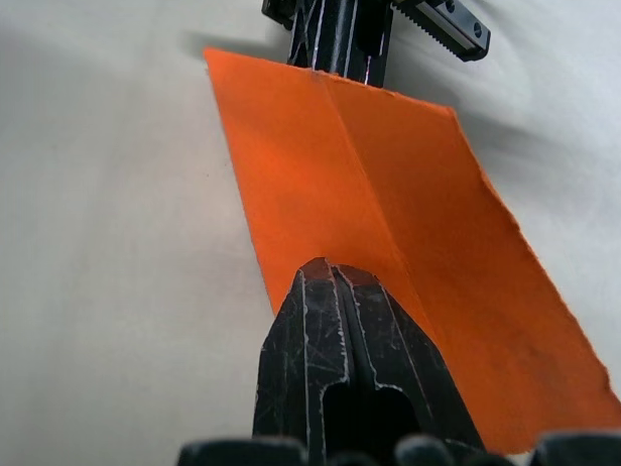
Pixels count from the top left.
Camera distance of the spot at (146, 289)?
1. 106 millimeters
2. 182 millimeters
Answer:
1
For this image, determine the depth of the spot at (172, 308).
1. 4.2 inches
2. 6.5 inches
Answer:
1
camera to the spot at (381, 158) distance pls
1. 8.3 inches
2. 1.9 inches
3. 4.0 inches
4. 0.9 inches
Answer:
3
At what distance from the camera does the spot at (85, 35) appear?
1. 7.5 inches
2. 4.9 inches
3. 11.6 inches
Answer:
2
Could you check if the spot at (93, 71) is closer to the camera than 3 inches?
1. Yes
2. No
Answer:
2
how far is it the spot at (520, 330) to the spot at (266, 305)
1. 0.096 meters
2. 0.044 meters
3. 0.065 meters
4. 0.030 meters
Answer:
3
